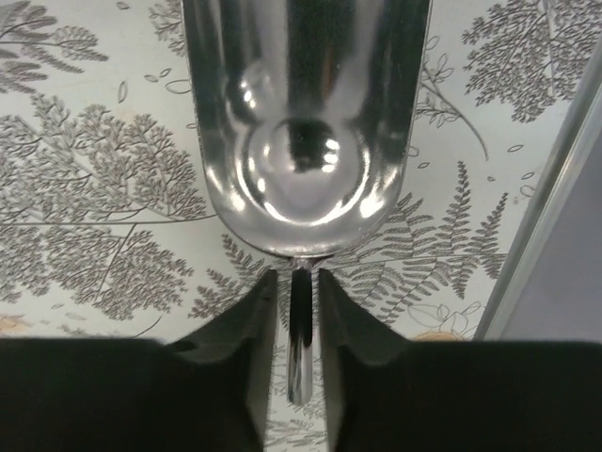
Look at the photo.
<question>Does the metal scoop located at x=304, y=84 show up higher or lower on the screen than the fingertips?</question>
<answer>Higher.</answer>
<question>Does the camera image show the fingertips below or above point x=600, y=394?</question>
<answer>Above.</answer>
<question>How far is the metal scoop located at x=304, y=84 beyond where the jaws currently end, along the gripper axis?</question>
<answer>26 millimetres.</answer>
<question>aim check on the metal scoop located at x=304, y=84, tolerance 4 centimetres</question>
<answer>No.</answer>
